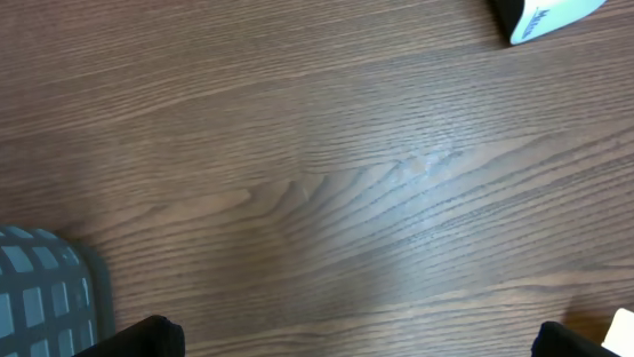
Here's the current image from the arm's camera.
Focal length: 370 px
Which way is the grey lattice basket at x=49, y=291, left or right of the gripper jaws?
left
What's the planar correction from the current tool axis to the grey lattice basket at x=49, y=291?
Left 0.193 m / down 0.079 m.
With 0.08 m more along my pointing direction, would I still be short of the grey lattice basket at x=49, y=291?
Yes.
